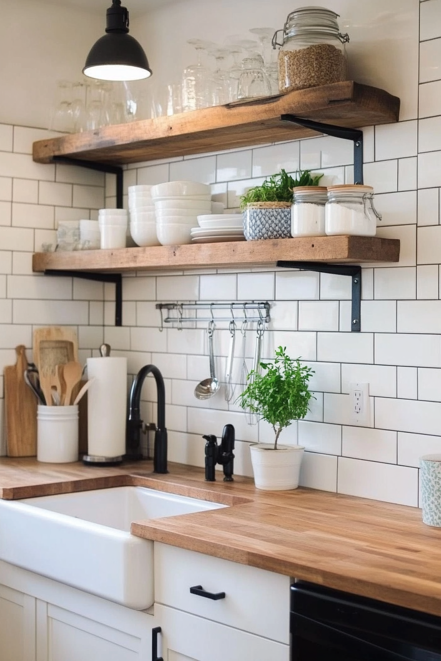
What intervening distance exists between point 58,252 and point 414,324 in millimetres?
1417

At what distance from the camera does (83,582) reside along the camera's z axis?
2127 millimetres

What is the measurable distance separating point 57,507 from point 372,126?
1503 millimetres

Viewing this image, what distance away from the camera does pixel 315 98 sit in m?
2.16

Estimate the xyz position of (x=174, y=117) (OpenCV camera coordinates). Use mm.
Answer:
(-143, -664, 2566)

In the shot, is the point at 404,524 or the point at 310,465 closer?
the point at 404,524

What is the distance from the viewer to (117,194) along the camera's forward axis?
3240 mm

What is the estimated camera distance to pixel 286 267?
2320 mm

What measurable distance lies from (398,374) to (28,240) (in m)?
1.55

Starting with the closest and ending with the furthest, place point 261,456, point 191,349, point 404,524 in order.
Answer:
point 404,524, point 261,456, point 191,349

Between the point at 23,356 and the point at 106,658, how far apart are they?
4.17 ft

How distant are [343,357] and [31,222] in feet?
4.51

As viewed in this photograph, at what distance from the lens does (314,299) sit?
251 centimetres

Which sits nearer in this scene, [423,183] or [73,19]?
[423,183]

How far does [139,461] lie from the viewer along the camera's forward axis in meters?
3.05

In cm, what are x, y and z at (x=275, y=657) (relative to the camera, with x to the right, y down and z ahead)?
(12, 69, 175)

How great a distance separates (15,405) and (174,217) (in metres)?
0.97

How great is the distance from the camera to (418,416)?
2.23 m

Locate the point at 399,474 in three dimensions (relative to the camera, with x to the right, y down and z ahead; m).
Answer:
(0.49, 0.40, 2.27)

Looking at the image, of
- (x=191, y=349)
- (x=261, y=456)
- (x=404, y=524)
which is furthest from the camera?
(x=191, y=349)

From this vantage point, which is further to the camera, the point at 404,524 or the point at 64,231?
the point at 64,231

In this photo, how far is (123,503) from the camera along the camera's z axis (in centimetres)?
278

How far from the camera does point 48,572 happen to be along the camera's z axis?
7.41 ft
